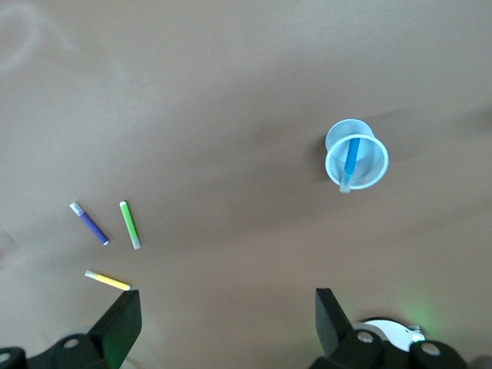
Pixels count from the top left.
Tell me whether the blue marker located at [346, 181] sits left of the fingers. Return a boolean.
False
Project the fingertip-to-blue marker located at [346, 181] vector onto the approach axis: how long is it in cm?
Approx. 30.1 cm.
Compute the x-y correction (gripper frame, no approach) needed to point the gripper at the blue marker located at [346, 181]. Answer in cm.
Right 16.6 cm / up 3.2 cm.
